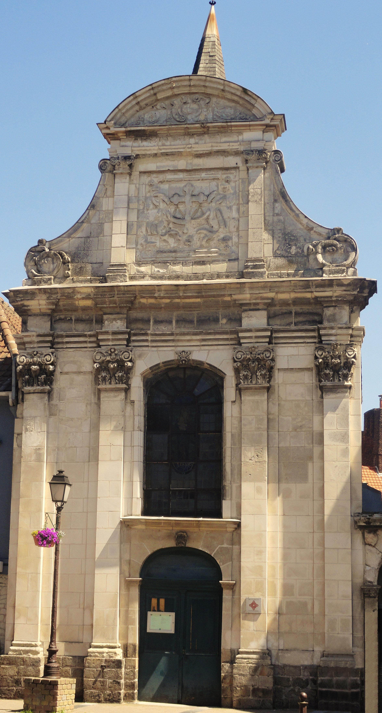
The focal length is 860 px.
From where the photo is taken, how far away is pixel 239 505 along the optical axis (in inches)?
725

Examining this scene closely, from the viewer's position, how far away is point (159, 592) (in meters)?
18.6

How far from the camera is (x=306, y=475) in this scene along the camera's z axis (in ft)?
60.4

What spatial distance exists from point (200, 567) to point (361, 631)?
3.57m

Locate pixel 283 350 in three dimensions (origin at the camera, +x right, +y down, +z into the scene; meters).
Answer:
(2.03, -0.14, 19.05)

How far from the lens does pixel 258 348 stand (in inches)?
746

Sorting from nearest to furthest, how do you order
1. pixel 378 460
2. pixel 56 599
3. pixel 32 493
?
1. pixel 56 599
2. pixel 32 493
3. pixel 378 460

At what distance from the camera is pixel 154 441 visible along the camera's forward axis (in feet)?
63.7

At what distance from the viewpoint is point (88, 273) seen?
2030 centimetres

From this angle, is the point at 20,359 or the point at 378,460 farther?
the point at 378,460

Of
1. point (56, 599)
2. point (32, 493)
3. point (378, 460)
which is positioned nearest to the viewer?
point (56, 599)

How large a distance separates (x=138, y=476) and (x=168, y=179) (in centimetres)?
701

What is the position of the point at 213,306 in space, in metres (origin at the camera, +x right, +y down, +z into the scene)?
(0.50, -1.11, 19.47)

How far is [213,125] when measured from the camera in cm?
2012

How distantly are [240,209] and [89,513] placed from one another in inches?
302

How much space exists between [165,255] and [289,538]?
6.96 meters

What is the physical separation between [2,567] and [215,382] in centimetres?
636

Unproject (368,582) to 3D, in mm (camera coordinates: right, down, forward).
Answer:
(3642, 4623, 17688)

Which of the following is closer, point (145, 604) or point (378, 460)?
point (145, 604)

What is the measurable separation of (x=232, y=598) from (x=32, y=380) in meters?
6.58

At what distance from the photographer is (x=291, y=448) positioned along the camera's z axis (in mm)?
18594

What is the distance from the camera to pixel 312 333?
19.0m
